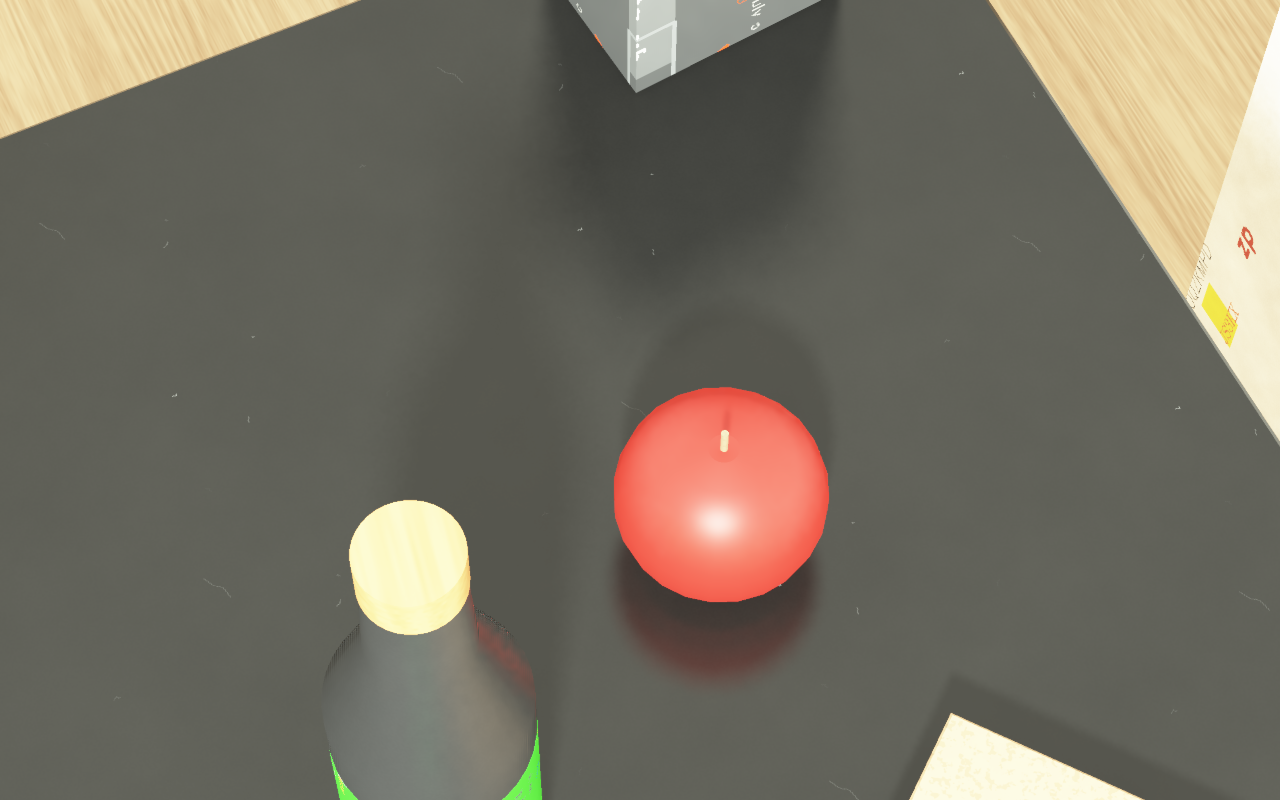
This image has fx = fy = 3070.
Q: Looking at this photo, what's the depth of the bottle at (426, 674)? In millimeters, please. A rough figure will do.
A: 808 mm
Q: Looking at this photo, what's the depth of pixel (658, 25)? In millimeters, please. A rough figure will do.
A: 1093 mm
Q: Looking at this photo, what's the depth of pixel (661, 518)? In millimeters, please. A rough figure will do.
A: 980 mm
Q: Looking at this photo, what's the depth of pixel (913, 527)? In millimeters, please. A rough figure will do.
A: 1039 mm
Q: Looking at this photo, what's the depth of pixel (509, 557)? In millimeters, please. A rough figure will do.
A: 1033 mm
